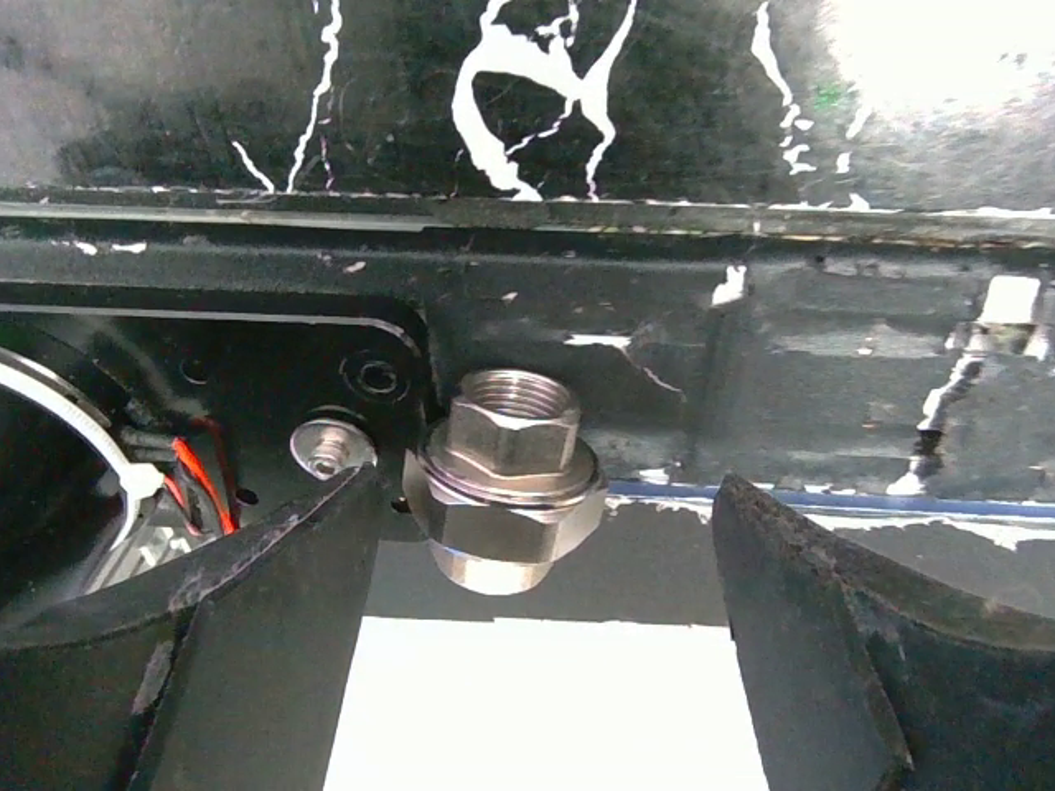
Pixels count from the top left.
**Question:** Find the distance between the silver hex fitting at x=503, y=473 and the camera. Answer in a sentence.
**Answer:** I'd say 13.8 cm.

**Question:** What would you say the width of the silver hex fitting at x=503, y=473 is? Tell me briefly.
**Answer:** 3.9 cm, roughly.

